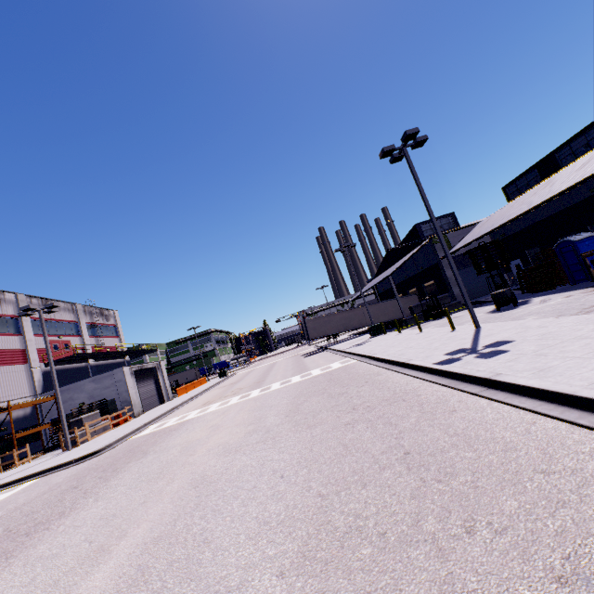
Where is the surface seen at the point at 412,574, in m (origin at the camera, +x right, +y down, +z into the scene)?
(1.11, 2.65, 2.85)

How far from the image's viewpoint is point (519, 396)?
225 inches

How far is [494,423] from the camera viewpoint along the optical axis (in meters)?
5.17

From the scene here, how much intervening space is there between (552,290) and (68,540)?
85.6ft

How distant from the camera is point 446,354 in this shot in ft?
34.9

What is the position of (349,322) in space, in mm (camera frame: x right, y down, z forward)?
(6825, 3322, 38656)

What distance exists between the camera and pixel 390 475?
4641 millimetres

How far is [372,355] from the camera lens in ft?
54.4

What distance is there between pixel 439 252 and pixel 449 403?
28.3 m

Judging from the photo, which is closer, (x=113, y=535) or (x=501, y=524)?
(x=501, y=524)

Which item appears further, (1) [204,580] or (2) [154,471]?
(2) [154,471]

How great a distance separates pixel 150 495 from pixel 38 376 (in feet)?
97.6

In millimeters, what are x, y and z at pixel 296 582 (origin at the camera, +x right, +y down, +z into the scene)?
(-5, 3078, 3203)

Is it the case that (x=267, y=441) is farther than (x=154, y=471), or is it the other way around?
(x=154, y=471)

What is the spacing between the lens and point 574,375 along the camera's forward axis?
5.36 m

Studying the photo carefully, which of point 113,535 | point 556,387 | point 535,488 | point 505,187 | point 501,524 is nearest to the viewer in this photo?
point 501,524

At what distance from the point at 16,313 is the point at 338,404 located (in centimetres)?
3363

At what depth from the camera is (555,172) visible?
26.3 m

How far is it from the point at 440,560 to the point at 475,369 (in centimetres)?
569

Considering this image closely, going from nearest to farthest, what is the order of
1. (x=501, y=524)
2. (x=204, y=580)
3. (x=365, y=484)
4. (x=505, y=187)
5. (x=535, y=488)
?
(x=501, y=524), (x=535, y=488), (x=204, y=580), (x=365, y=484), (x=505, y=187)

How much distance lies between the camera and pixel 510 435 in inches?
182

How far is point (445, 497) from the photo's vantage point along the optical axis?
3748 mm

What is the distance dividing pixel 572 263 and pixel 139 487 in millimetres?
25017
